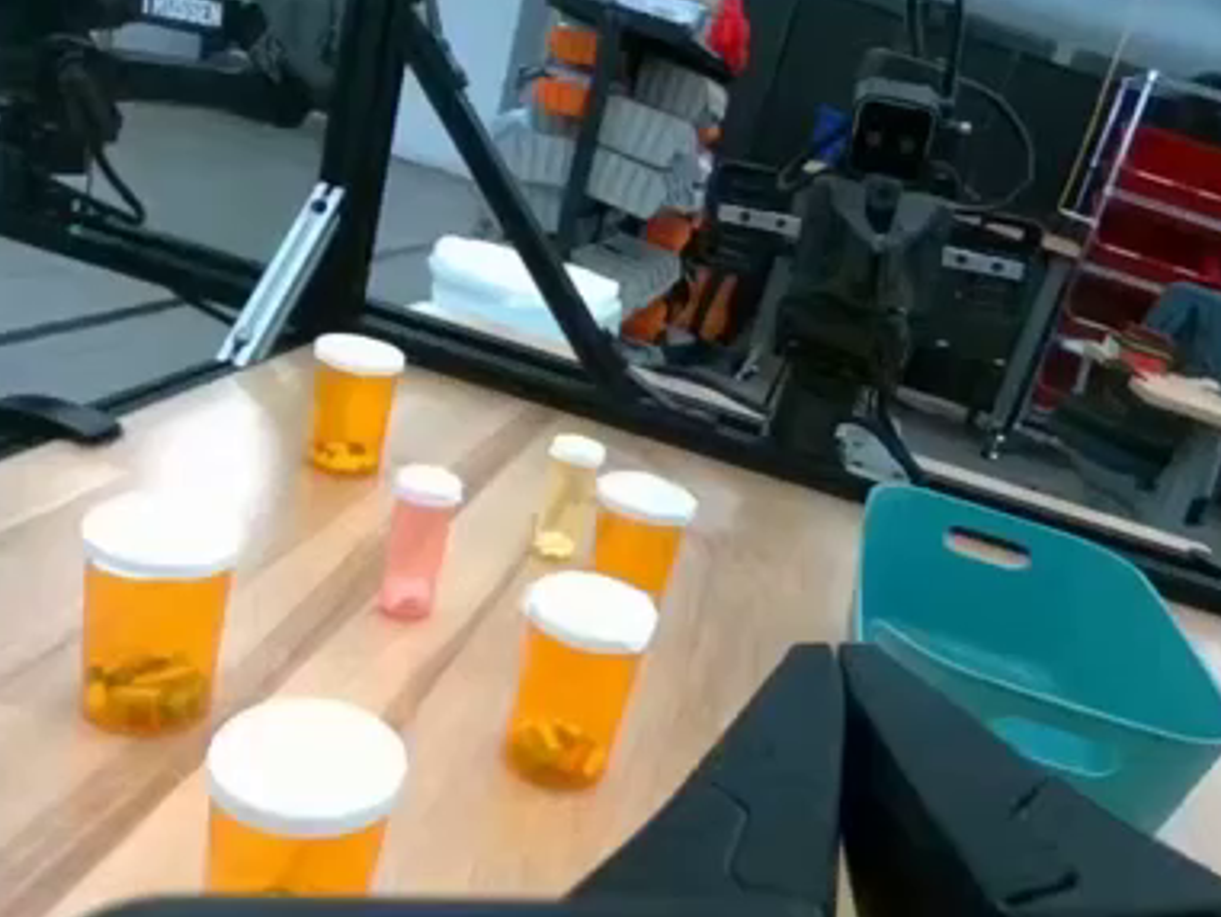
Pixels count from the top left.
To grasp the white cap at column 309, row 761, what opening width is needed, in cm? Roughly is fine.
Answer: Close to 4 cm.
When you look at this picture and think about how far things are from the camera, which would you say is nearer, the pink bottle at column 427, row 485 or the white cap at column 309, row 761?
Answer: the white cap
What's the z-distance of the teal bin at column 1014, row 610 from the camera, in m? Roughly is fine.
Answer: Estimated at 0.55 m.
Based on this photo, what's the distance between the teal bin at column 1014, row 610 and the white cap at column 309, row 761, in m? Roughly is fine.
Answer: roughly 0.40 m
